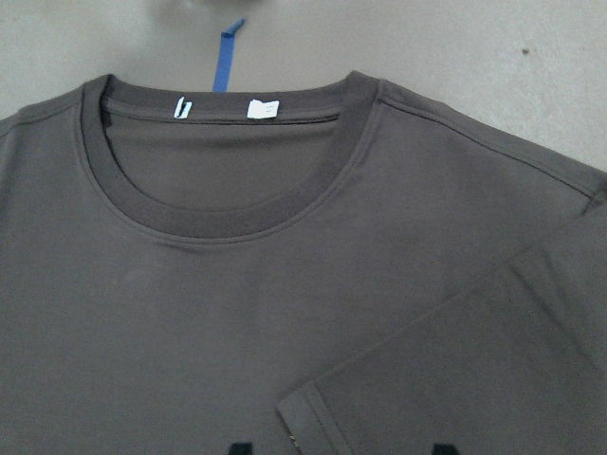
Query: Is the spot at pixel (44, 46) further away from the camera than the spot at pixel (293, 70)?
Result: yep
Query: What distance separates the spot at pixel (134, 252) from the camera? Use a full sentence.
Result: The distance between the lens and the spot at pixel (134, 252) is 10.5 in.
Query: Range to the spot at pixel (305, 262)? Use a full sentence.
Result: The spot at pixel (305, 262) sits 9.6 in from the camera.
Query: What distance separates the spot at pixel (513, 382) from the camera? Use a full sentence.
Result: The photo places the spot at pixel (513, 382) at a depth of 8.3 in.
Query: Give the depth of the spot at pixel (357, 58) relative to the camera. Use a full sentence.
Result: Relative to the camera, the spot at pixel (357, 58) sits at a depth of 10.8 in.
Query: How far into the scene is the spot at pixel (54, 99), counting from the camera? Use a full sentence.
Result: In camera coordinates, the spot at pixel (54, 99) has a depth of 12.2 in.
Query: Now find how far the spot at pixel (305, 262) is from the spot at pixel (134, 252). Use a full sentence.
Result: Going straight from the spot at pixel (134, 252) to the spot at pixel (305, 262) covers 4.2 in.
